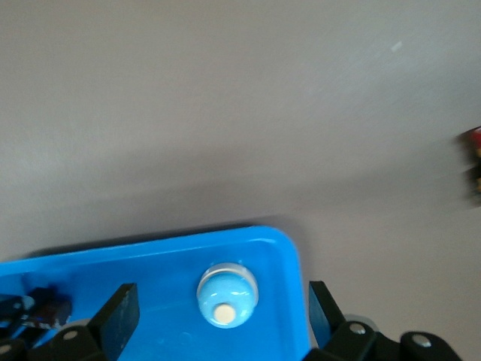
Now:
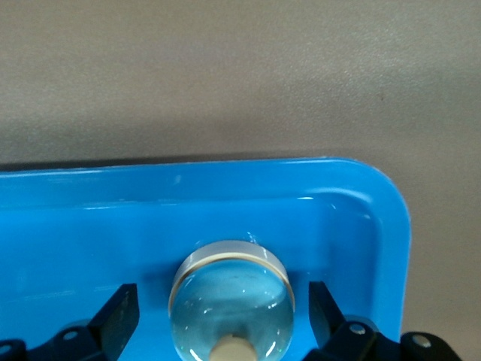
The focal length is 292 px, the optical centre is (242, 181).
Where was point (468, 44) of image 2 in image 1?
[322, 162]
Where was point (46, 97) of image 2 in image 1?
[137, 207]
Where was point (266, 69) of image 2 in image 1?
[230, 184]
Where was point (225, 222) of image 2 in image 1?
[221, 254]
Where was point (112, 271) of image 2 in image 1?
[171, 282]
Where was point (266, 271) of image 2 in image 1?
[240, 275]
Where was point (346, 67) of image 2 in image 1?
[267, 179]
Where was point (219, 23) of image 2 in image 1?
[207, 169]
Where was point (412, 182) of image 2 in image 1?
[310, 226]
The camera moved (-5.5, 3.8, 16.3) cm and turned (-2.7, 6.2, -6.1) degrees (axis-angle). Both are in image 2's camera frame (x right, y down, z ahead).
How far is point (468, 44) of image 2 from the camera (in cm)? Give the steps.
Match in image 1: (322, 162)
Lens distortion: small
With the camera's turn undone = (322, 162) rotated by (2.7, -6.2, 6.1) degrees = (291, 156)
Disparity in x = 291 - 468 = -177 px
Pixels from centre = 291 - 242 = 49 px
Depth = (focal length * move right - pixels from centre * move ahead) / disparity = (292 * (-5.5) - 49 * 16.3) / (-177) = (-1606 - 798.7) / (-177) = -2404.7 / (-177) = 13.6 cm
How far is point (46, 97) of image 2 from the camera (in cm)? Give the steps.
Match in image 1: (137, 207)
Lens distortion: small
With the camera's turn undone = (137, 207) rotated by (2.7, -6.2, 6.1) degrees = (98, 181)
Disparity in y = 181 - 97 = 84 px
Pixels from centre = 181 - 181 = 0 px
Depth = (focal length * move down - pixels from centre * move ahead) / disparity = (292 * 3.8 - 0 * 16.3) / 84 = (1109.6 - 0) / 84 = 1109.6 / 84 = 13.2 cm
